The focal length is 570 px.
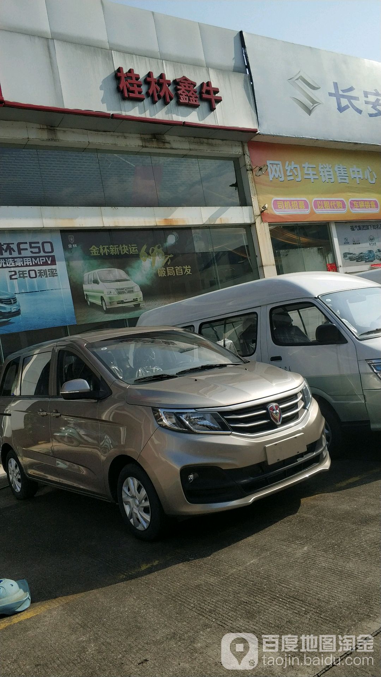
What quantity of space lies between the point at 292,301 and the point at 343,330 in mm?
816

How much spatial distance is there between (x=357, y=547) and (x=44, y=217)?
12217mm

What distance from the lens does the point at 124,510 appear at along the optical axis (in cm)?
459

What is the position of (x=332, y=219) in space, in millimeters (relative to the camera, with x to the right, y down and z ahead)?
(4826, -4059, 19438)

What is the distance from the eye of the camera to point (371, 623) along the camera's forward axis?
2770 millimetres

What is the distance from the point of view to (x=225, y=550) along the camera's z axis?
13.2 feet

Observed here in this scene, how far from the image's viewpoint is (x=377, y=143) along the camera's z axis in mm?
20469

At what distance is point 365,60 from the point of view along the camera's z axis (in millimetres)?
20406

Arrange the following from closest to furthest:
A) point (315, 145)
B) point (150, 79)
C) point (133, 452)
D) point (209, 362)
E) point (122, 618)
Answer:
point (122, 618), point (133, 452), point (209, 362), point (150, 79), point (315, 145)

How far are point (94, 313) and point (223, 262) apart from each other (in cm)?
463

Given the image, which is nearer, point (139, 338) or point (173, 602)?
point (173, 602)

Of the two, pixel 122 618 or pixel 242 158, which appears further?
pixel 242 158

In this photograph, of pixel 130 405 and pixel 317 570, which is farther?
pixel 130 405

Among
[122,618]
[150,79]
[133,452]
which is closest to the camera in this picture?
[122,618]

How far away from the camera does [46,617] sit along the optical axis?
11.3 ft

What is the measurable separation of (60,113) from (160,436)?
1180cm

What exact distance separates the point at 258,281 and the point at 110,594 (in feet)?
14.8

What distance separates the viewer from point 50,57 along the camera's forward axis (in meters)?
13.8

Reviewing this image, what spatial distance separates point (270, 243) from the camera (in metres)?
17.9

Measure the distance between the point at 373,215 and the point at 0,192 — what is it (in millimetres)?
13240

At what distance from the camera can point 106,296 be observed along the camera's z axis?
14977 millimetres

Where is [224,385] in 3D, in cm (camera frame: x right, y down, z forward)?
(27, 38, 453)

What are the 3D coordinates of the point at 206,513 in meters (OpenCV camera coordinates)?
(0.11, 1.26, 4.11)
